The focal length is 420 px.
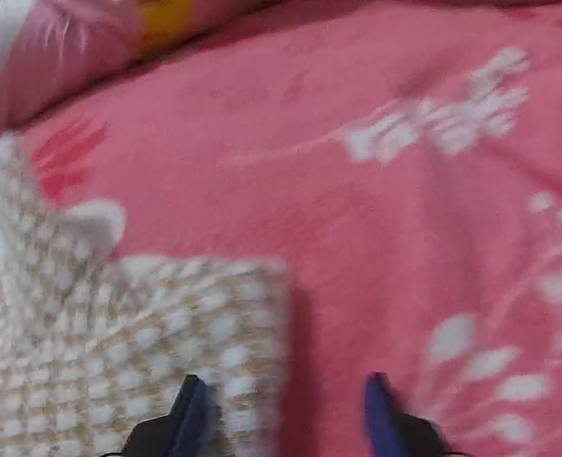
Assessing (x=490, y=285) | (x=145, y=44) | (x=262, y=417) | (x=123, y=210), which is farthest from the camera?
(x=145, y=44)

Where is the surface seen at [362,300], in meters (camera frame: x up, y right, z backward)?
(-0.024, 0.028, -0.141)

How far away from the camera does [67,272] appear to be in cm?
15.1

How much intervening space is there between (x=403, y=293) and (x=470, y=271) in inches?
1.06

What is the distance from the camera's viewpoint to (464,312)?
0.127 m

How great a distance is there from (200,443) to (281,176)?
0.137 meters

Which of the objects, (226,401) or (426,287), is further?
(426,287)

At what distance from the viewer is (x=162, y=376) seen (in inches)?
4.61

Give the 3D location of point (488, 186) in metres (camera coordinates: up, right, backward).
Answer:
(0.021, 0.091, -0.169)

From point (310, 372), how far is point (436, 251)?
0.065 metres

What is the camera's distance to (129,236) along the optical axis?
205 mm

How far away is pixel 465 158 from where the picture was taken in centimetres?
18.6

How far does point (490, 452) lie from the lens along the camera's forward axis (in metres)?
0.092

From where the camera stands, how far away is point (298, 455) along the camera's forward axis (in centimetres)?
10.9

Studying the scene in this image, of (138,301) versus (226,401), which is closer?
(226,401)

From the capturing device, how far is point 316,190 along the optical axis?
0.190 m

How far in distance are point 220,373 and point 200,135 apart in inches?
6.82

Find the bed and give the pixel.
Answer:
(278,100)

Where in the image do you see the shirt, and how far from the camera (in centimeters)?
(43, 381), 12.8 centimeters

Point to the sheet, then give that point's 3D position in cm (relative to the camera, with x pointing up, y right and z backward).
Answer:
(482, 246), at (-0.5, 7.6, -14.6)
